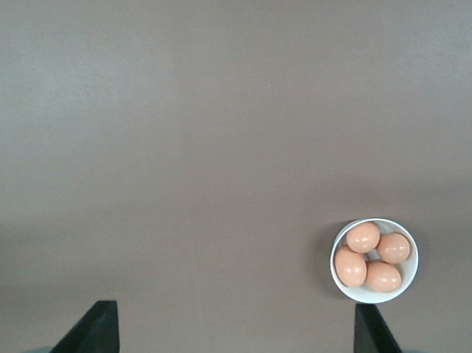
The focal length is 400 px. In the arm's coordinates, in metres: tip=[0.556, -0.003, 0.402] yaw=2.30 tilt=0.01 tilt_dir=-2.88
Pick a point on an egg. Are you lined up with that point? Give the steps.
Egg: pixel (348, 263)
Where the gripper would land: (254, 179)
Error right in the picture ≈ 0.124 m
Error up in the picture ≈ -0.108 m
Picture right, in the arm's axes = (cos(yaw), sin(yaw)) = (cos(2.30), sin(2.30)) = (-0.666, 0.746)
Picture up, in the arm's axes = (-sin(yaw), cos(yaw)) = (-0.746, -0.666)
Move = error right * picture right + error up * picture up = 0.124 * (-0.666, 0.746) + (-0.108) * (-0.746, -0.666) = (-0.002, 0.164) m
Target = tip + move = (0.556, -0.003) + (-0.002, 0.164) = (0.554, 0.161) m
Length of the move = sqrt((-0.002)^2 + 0.164^2) = 0.164 m
Lined up (within 0.02 m)? 0.164 >= 0.02, so no
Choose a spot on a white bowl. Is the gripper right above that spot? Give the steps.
White bowl: pixel (362, 294)
Where the gripper would land: (254, 179)
Error right in the picture ≈ 0.145 m
Error up in the picture ≈ -0.155 m
Picture right, in the arm's axes = (cos(yaw), sin(yaw)) = (cos(2.30), sin(2.30)) = (-0.666, 0.746)
Picture up, in the arm's axes = (-sin(yaw), cos(yaw)) = (-0.746, -0.666)
Move = error right * picture right + error up * picture up = 0.145 * (-0.666, 0.746) + (-0.155) * (-0.746, -0.666) = (0.019, 0.211) m
Target = tip + move = (0.556, -0.003) + (0.019, 0.211) = (0.575, 0.208) m
Length of the move = sqrt(0.019^2 + 0.211^2) = 0.212 m
Lined up (within 0.02 m)? 0.212 >= 0.02, so no
